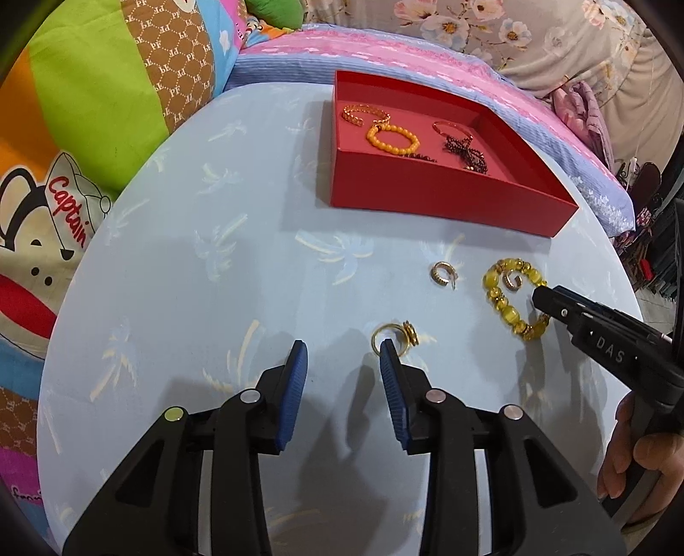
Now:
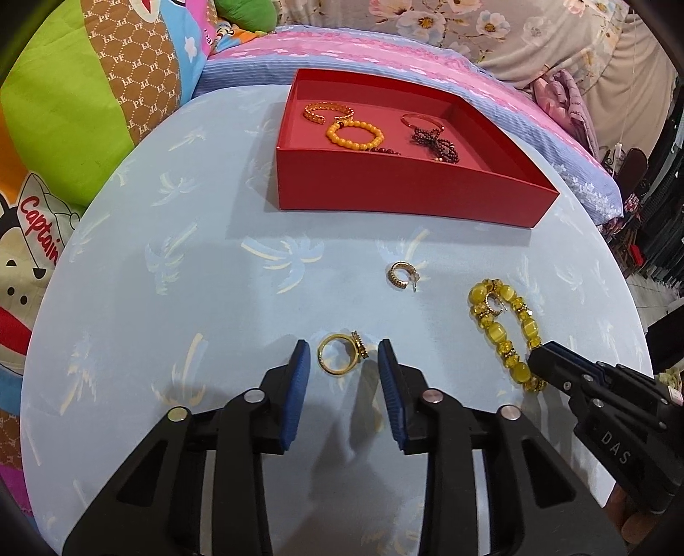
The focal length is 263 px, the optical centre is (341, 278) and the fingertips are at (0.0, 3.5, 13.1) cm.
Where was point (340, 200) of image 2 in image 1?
[387, 202]
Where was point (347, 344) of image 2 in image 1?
[398, 332]
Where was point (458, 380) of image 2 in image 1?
[488, 374]
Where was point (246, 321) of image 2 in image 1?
[303, 310]
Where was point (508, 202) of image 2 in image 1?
[531, 213]
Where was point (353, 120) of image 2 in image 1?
[390, 125]
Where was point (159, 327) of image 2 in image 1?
[212, 313]
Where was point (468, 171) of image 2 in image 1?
[496, 181]
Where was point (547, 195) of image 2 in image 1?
[567, 208]
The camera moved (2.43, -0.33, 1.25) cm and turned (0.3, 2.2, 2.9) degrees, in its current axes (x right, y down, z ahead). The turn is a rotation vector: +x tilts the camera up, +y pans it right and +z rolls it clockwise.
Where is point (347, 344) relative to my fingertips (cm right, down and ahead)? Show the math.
In image 1: (398, 332)
Lens distortion: small
Corrected for the turn = (398, 332) rotated by (-0.3, -2.2, -2.9) degrees = (390, 330)
Shift in x = 390 - 347 = 43 px
Pixels from centre = 390 - 341 = 49 px
Depth = (focal length · move right - pixels from centre · move ahead) / shift = (263 · 2.43 - 49 · 1.25) / 43 = (639.09 - 61.25) / 43 = 577.84 / 43 = 13.4 cm
Right of the camera = (x - centre x) · depth / focal length = (347 - 341) · 13.4 / 263 = 0.3 cm
Down from the camera = (y - centre y) · depth / focal length = (344 - 278) · 13.4 / 263 = 3.4 cm
From the fingertips = (right, down, depth) - fingertips = (0.3, 3.4, 13.4) - (0.0, 3.5, 13.1) = (0.3, -0.1, 0.3) cm
Between the fingers? yes
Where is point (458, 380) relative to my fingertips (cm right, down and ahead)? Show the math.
In image 1: (488, 374)
Lens distortion: too large to triangulate
Depth ≈ 12.8 cm
Right of the camera ≈ 6.4 cm
Down from the camera ≈ 5.6 cm
From the fingertips = (right, down, depth) - fingertips = (6.4, 5.6, 12.8) - (0.0, 3.5, 13.1) = (6.4, 2.1, -0.3) cm
Between the fingers? no
